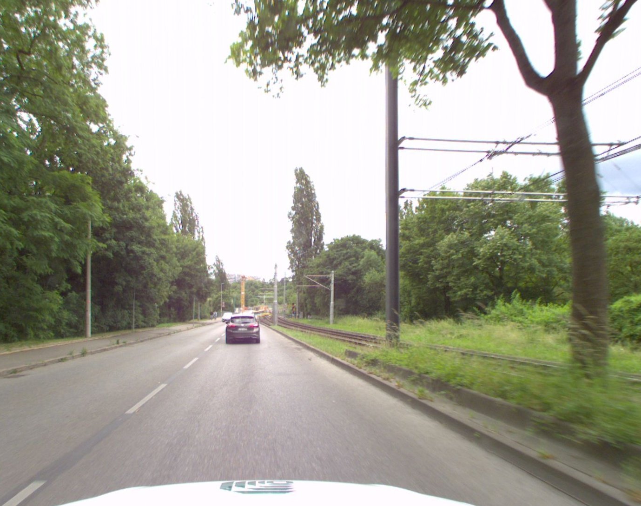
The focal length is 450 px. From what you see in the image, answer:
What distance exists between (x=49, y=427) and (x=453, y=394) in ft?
19.5

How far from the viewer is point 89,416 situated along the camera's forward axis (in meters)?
6.26

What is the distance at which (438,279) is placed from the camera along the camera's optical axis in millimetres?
40937

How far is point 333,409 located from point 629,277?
34.5 meters

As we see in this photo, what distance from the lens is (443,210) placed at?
4188cm

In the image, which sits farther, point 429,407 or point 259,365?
point 259,365

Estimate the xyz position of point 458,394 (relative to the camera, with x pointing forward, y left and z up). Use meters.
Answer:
(6.96, -2.01, -2.12)

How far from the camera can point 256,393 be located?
8351 millimetres

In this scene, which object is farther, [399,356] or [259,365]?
[259,365]

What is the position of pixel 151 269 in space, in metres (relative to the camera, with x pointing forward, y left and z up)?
(25.80, 10.15, -0.94)

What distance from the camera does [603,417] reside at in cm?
456

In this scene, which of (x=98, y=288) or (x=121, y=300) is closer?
(x=98, y=288)

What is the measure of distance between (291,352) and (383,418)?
11515mm

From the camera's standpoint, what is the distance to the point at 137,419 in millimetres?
6114

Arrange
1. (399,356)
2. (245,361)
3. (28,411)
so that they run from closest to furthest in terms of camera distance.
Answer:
1. (28,411)
2. (399,356)
3. (245,361)

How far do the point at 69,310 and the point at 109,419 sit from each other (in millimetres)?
22115

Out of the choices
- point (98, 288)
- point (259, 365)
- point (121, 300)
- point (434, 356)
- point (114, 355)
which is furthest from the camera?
point (121, 300)

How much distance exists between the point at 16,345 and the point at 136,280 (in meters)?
13.6

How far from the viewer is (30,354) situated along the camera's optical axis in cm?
1455

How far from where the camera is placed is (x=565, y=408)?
4902 millimetres

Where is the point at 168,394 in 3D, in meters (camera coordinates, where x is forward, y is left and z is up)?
(8.07, 2.92, -2.67)

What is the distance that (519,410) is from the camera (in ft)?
18.1

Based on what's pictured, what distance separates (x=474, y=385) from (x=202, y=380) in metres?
6.04
